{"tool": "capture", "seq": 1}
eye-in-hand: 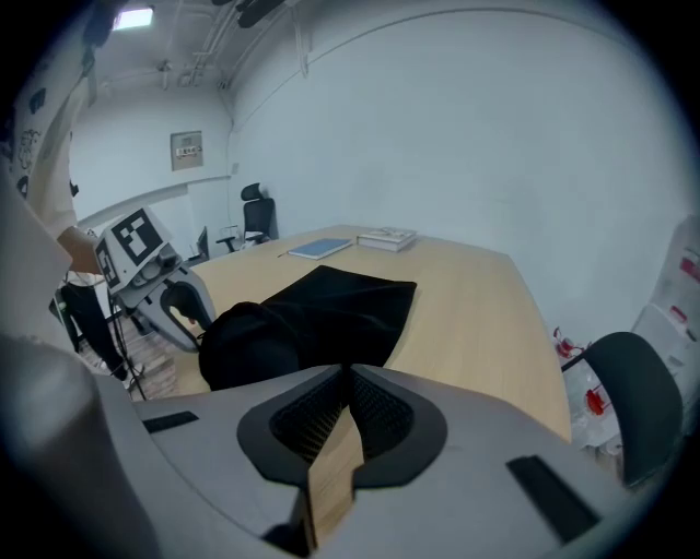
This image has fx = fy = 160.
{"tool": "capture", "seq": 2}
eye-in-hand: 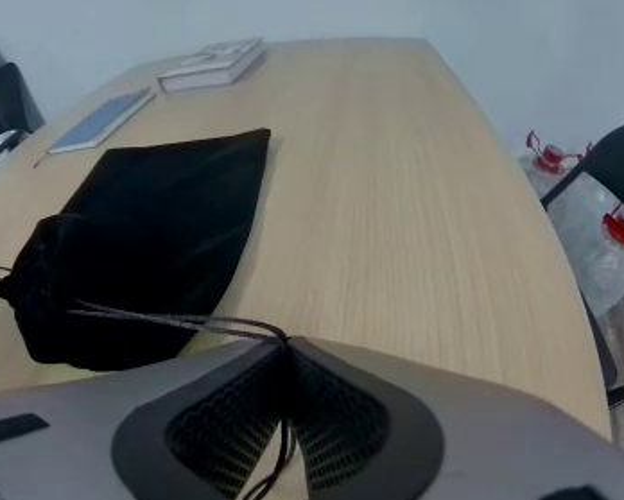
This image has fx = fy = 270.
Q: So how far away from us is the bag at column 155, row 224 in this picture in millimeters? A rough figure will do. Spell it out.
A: Two hundred twenty-two millimetres.
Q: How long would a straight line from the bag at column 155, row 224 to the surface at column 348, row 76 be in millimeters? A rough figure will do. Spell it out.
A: Four hundred twenty millimetres.
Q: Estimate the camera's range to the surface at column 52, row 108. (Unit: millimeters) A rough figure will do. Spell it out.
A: One thousand twenty-nine millimetres.
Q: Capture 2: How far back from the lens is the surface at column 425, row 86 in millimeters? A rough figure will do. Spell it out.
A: Three hundred eighty-four millimetres.
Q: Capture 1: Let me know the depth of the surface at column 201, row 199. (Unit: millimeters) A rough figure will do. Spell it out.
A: One thousand eight hundred eighty-one millimetres.
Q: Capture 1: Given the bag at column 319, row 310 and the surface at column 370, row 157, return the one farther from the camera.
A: The surface at column 370, row 157.
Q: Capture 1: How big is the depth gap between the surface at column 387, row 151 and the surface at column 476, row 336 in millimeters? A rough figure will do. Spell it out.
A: Five hundred fifty-nine millimetres.
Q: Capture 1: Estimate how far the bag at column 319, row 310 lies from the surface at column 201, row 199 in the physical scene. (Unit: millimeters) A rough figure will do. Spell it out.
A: Three thousand eight millimetres.
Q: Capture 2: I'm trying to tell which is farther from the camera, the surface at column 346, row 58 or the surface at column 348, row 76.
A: The surface at column 346, row 58.
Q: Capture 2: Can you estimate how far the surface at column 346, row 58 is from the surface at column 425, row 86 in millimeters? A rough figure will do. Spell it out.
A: Two hundred twenty-eight millimetres.
